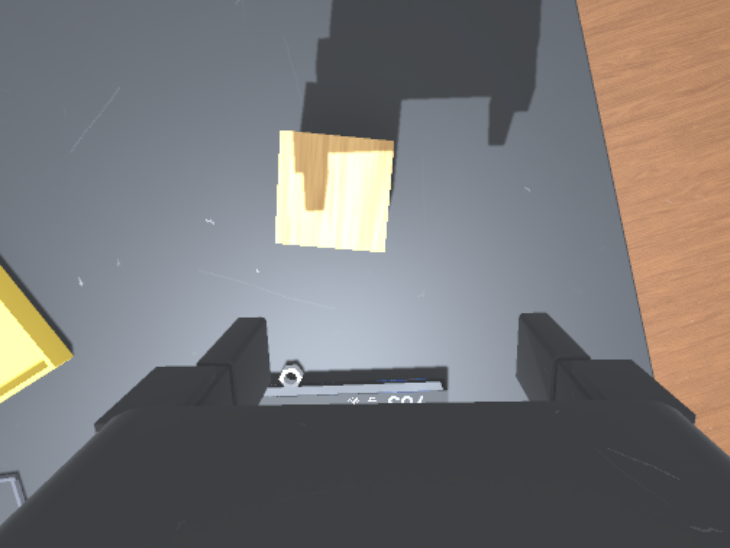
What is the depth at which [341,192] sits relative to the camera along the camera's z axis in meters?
0.22

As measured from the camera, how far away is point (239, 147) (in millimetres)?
271

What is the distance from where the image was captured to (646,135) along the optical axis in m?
0.87

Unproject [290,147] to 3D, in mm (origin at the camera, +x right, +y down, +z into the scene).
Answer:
(-36, -62, 217)

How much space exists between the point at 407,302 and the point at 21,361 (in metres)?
0.25

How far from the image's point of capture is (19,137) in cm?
27.3

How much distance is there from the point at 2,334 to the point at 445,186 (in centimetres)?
29.3

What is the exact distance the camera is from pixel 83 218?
28.3 cm

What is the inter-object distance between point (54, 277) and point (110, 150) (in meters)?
0.09

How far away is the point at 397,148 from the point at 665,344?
38.70 inches

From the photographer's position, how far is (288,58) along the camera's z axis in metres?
0.26

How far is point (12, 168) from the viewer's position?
27.7 cm

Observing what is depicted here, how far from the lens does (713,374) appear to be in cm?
98.1

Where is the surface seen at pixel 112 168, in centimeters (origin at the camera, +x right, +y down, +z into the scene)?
(-15.1, -6.4, 27.6)
